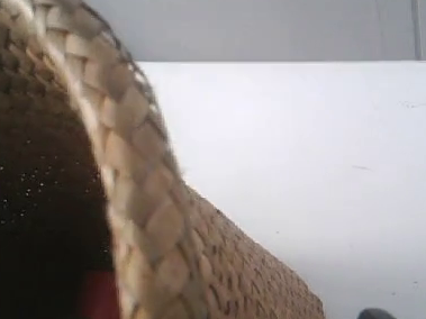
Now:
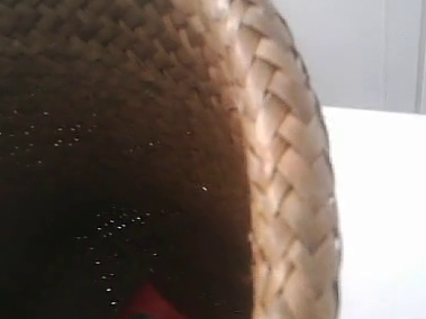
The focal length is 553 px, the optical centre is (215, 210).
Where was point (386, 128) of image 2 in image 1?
[336, 95]
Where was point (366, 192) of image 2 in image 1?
[313, 224]
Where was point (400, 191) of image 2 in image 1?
[362, 217]
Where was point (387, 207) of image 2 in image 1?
[343, 250]
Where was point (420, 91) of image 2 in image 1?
[385, 19]
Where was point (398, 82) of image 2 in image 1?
[348, 10]
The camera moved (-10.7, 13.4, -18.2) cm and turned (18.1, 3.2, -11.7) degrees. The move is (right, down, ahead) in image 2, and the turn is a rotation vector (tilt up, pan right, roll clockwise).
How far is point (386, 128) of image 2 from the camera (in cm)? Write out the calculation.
In image 1: (336, 95)
Lens distortion: small
Corrected for the turn = (336, 95) rotated by (-18.1, -3.2, 11.7) degrees = (306, 294)
Parallax in y = 294 - 128 = 166 px
Pixels from centre = 294 - 210 = 84 px
Depth = (focal length · move down - pixels from centre · move ahead) / parallax = (553 · 13.4 - 84 · (-18.2)) / 166 = (7410.2 - (-1528.8)) / 166 = 8939 / 166 = 53.8 cm
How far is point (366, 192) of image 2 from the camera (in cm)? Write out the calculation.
In image 1: (313, 224)
Lens distortion: small
Corrected for the turn = (313, 224) rotated by (-18.1, -3.2, 11.7) degrees = (263, 422)
Parallax in y = 422 - 192 = 230 px
Pixels from centre = 422 - 210 = 212 px
Depth = (focal length · move down - pixels from centre · move ahead) / parallax = (553 · 13.4 - 212 · (-18.2)) / 230 = (7410.2 - (-3858.4)) / 230 = 11268.6 / 230 = 49.0 cm
